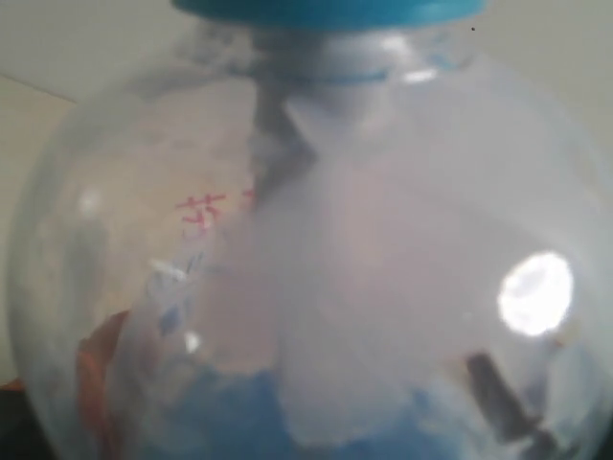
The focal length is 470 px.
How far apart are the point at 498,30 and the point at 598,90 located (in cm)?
7.9

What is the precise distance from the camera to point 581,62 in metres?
0.318

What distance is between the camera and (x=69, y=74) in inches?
16.60

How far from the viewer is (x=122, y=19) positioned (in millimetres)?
385

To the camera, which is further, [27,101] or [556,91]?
[27,101]

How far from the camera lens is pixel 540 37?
317 millimetres

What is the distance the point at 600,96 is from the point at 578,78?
20 millimetres

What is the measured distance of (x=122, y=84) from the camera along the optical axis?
1.322 feet

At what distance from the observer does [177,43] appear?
0.387 meters

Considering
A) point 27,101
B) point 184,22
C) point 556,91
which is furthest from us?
point 27,101

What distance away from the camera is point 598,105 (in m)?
0.328

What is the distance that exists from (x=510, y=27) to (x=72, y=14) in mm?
340

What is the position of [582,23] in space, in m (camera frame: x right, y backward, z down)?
(0.179, -0.307, -0.122)

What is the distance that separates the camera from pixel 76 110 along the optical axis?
1.319 feet

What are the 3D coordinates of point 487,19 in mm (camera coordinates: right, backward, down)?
(122, -320, -129)

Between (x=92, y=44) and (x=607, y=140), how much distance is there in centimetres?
40.8

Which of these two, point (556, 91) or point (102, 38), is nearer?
point (556, 91)

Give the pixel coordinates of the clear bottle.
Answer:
(316, 241)
